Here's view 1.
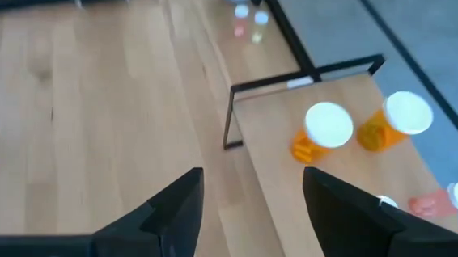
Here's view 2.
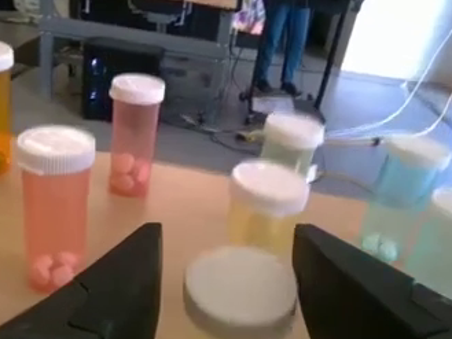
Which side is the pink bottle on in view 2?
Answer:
left
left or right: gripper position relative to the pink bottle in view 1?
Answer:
left
